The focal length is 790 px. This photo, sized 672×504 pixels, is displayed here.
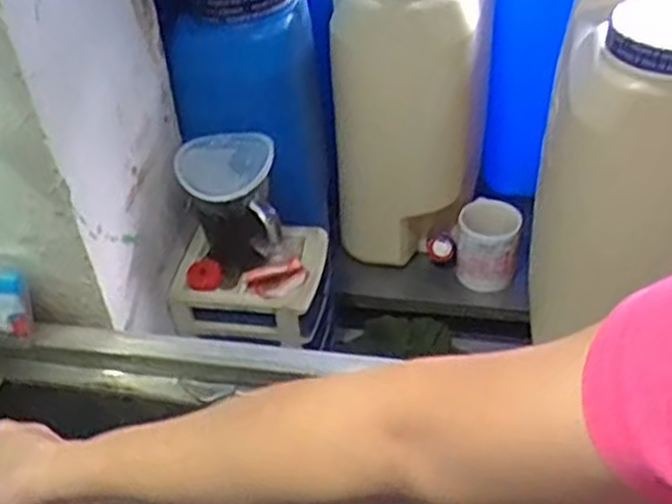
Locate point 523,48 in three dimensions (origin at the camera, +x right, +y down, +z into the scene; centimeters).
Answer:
(25.6, -27.7, 109.2)

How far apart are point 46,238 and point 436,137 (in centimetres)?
61.0

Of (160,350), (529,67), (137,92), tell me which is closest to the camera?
(160,350)

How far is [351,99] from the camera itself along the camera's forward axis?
1.068 m

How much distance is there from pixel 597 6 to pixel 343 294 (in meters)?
0.506

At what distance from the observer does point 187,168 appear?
2.770 feet

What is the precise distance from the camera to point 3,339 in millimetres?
722

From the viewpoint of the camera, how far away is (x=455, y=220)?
1.127 meters

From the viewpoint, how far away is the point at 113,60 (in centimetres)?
72.7

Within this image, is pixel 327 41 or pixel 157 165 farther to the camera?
pixel 327 41

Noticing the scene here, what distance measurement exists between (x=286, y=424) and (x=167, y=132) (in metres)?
0.519

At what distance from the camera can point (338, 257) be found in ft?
3.687

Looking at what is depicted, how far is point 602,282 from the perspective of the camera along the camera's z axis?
3.359ft

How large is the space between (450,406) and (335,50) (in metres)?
0.701

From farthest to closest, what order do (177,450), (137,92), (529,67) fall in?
(529,67) > (137,92) > (177,450)

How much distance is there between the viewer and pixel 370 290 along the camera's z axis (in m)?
1.140

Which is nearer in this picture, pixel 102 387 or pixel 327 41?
pixel 102 387

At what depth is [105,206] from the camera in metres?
0.724

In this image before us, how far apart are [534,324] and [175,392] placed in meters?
0.596

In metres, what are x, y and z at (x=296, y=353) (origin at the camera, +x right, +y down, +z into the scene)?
(-0.034, 0.089, 0.684)

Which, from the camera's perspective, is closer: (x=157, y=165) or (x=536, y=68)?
(x=157, y=165)

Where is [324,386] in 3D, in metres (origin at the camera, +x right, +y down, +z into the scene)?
(-0.007, 0.073, 0.429)

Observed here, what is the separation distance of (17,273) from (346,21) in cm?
48.4
